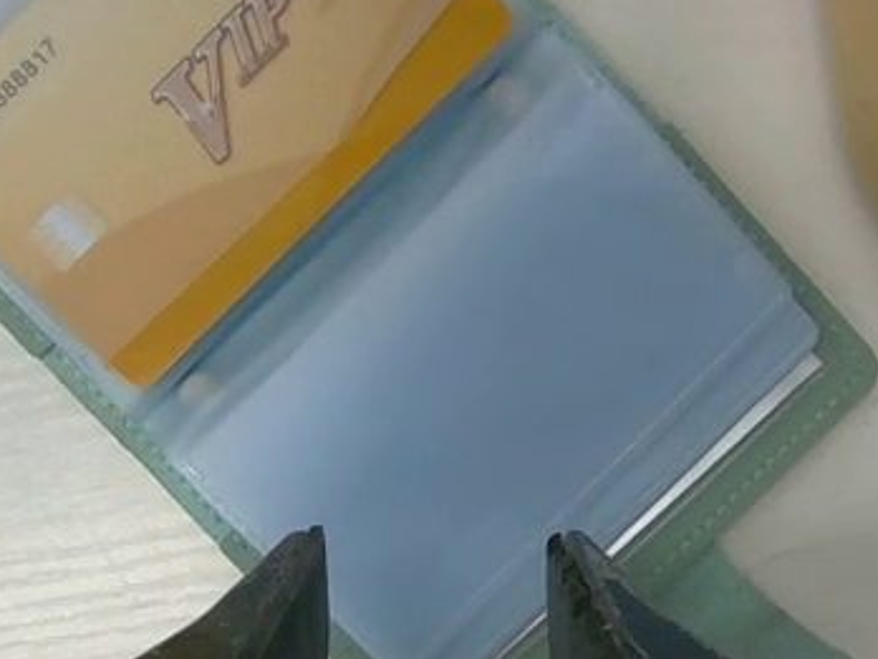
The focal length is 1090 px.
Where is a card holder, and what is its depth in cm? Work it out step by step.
Pixel: (528, 354)
Edge pixels: (190, 508), (616, 82)
Apparent span = √((616 − 190)² + (508 − 82)²) = 602 px
Physical span ≈ 10.1 cm
Distance from the camera = focal length × physical span / apparent span = 1090 × 10.1 / 602 = 18.3 cm
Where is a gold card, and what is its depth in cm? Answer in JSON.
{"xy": [261, 21], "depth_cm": 17.0}
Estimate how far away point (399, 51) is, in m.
0.172
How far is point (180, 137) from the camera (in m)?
0.171
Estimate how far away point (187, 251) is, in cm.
17.3
